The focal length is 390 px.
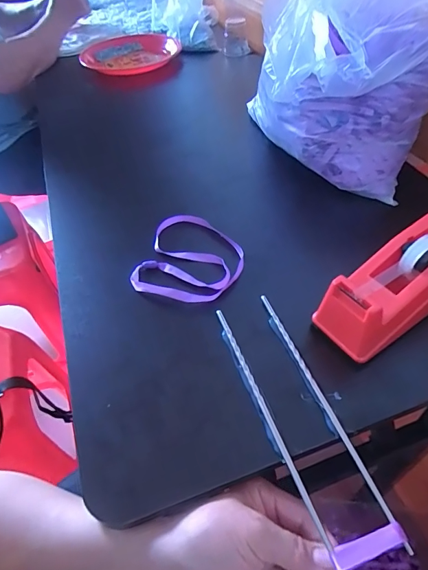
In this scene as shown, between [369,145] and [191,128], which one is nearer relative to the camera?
[369,145]

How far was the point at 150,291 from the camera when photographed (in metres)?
0.417

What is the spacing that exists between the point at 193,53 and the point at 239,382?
88.9cm

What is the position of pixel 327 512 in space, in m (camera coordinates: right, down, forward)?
(0.237, 0.476, 0.876)

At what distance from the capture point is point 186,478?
1.011 feet

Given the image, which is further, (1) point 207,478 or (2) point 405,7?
(2) point 405,7

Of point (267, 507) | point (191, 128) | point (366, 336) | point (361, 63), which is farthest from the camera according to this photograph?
point (191, 128)

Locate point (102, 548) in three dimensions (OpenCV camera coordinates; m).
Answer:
(-0.081, 0.190, 0.297)

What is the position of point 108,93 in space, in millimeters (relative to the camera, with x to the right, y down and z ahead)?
(-261, -476, 934)

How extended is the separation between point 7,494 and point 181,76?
0.852 meters

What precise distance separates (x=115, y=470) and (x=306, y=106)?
1.488 feet

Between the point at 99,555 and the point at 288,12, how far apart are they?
1.948 feet

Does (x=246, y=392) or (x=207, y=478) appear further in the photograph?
(x=246, y=392)

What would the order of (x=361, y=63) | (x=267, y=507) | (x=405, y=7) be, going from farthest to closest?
(x=405, y=7), (x=361, y=63), (x=267, y=507)

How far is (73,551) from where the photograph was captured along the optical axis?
0.300m

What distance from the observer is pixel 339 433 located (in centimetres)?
32.3

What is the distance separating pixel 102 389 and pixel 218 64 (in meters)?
0.834

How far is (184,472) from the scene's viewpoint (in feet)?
1.020

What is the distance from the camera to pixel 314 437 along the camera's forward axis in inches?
12.68

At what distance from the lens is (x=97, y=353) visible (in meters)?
0.372

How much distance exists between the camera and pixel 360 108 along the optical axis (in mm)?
472

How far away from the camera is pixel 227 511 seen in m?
0.292

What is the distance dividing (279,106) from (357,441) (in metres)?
0.467
